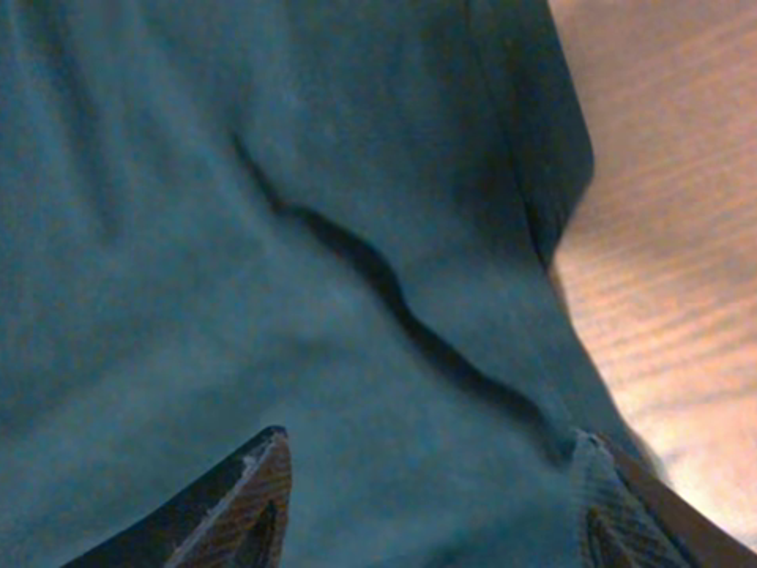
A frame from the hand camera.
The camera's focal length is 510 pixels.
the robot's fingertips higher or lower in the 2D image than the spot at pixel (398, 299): lower
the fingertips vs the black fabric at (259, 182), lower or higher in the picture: lower
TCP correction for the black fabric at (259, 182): 3.1 inches left and 0.7 inches up
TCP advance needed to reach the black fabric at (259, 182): 6.0 inches
